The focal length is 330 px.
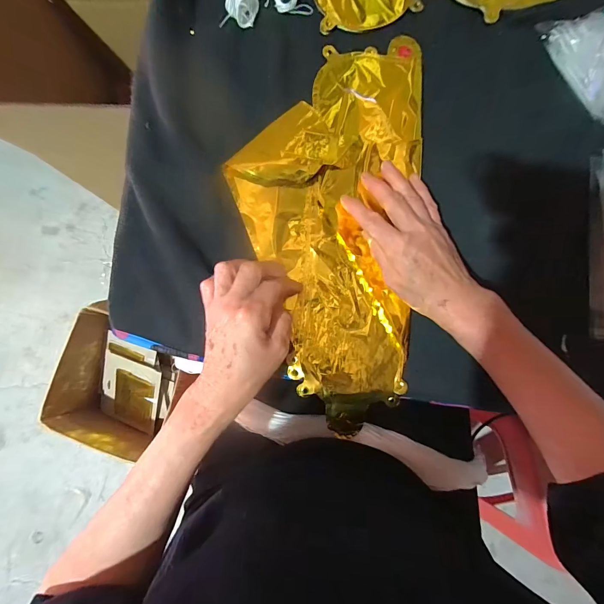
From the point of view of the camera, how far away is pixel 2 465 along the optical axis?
1.02 m

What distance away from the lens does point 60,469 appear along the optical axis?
40.44 inches

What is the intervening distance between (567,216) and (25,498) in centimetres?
149.8

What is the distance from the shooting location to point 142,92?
0.38 m

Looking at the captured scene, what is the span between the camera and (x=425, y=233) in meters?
0.32

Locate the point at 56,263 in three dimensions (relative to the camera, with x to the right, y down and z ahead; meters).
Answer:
(-0.843, -0.133, 1.117)

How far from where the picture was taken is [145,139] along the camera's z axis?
0.38 m

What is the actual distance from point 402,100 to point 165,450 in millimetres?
437

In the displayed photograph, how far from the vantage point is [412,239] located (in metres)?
0.31

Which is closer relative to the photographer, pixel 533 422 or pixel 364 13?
pixel 533 422

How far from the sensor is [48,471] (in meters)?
1.02

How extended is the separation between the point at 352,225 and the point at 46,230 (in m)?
1.21

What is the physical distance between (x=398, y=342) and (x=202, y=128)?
0.33 metres

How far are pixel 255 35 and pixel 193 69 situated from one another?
3.28 inches

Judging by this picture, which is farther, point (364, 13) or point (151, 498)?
point (364, 13)

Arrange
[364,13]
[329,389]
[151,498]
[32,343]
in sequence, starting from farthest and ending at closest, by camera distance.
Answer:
[32,343] → [364,13] → [329,389] → [151,498]

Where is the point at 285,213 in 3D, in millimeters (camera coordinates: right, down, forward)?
(-18, -99, 368)

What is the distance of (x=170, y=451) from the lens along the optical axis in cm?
28.2

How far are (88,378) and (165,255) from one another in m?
0.67

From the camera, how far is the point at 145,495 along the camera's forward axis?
27.5cm

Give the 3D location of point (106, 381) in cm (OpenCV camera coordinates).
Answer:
(-51.9, 21.1, 86.2)

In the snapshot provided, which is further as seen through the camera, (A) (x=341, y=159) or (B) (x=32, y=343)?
(B) (x=32, y=343)

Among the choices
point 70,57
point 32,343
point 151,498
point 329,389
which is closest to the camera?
point 151,498
